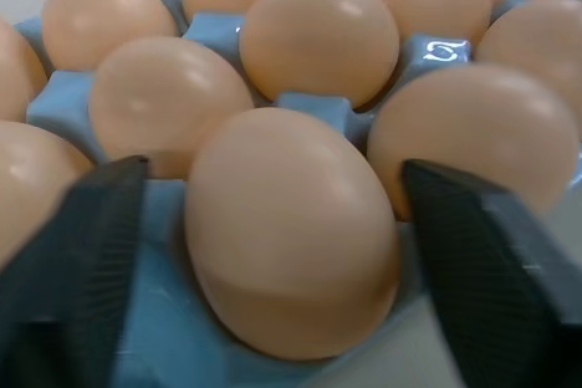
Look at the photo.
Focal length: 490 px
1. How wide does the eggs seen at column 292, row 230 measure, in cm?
around 4 centimetres
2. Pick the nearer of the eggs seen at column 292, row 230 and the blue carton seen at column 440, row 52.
the eggs
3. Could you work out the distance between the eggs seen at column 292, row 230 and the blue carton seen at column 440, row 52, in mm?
around 79 millimetres
